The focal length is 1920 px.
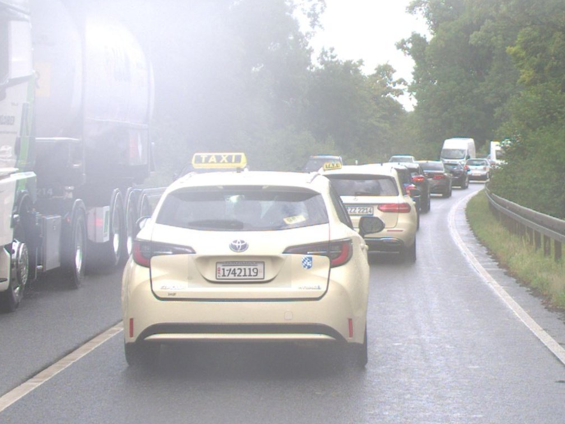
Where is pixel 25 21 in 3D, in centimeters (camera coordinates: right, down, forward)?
(-255, -187, 1908)

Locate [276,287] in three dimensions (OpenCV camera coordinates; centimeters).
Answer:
(-4, 50, 1283)

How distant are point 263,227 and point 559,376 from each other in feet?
8.12

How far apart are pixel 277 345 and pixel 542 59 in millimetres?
59589

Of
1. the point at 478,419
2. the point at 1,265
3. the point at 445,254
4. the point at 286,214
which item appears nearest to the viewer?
the point at 478,419

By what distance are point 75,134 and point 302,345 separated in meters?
10.8

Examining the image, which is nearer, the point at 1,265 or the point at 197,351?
the point at 197,351

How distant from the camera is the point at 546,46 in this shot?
231 feet

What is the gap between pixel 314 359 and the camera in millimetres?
12978

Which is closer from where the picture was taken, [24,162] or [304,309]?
[304,309]

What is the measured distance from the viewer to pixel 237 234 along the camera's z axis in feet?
42.1

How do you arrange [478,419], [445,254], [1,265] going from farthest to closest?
[445,254]
[1,265]
[478,419]

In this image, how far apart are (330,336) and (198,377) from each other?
1017 millimetres

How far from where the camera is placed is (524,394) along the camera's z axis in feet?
41.8

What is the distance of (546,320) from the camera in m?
18.6

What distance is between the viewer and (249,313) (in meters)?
12.8

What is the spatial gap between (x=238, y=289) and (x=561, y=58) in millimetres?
58852

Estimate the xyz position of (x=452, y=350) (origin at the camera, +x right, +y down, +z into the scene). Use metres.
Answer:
(1.38, 1.11, 15.57)

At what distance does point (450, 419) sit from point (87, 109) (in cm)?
1224

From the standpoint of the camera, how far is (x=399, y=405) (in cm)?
1204

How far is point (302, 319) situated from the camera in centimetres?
1277

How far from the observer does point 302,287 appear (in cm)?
1281

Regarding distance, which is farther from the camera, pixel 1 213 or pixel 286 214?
pixel 1 213
